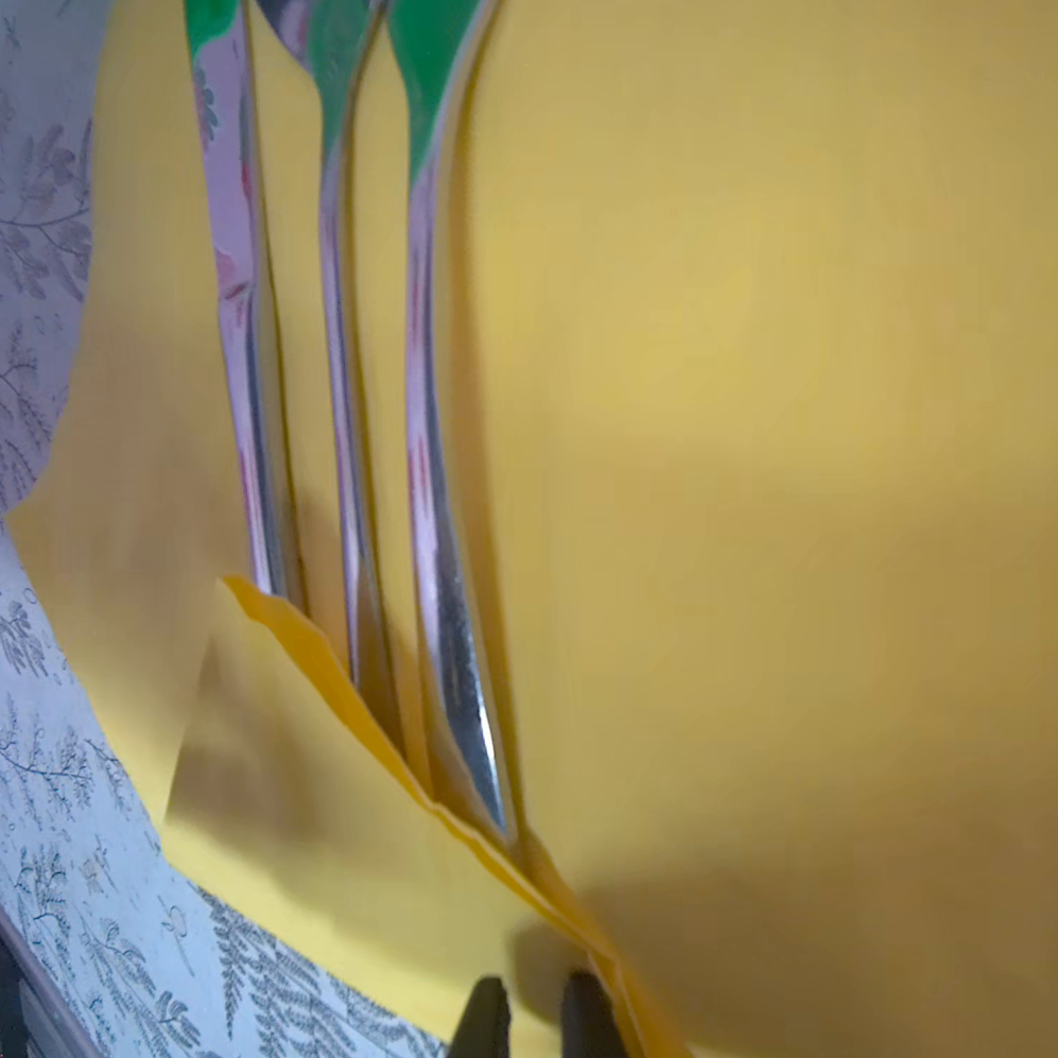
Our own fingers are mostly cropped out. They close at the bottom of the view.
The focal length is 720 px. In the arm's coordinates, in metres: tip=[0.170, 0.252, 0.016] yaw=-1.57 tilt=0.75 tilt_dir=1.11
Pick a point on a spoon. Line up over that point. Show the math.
Spoon: pixel (339, 35)
Spot straight below the gripper: (545, 1009)
Gap right in the picture ≈ -0.031 m
Gap up in the picture ≈ 0.120 m
Picture right, in the arm's axes = (cos(yaw), sin(yaw)) = (cos(-1.57), sin(-1.57)) = (0.001, -1.000)
Picture up, in the arm's axes = (-sin(yaw), cos(yaw)) = (1.000, 0.001)
Move = gap right × picture right + gap up × picture up = -0.031 × (0.001, -1.000) + 0.120 × (1.000, 0.001) = (0.120, 0.031) m
New position = tip + move = (0.170, 0.252) + (0.120, 0.031) = (0.290, 0.283) m
Length of the move = √(0.120² + 0.031²) = 0.124 m
Lined up before the move (within 0.02 m)? 0.124 ≥ 0.02, so no
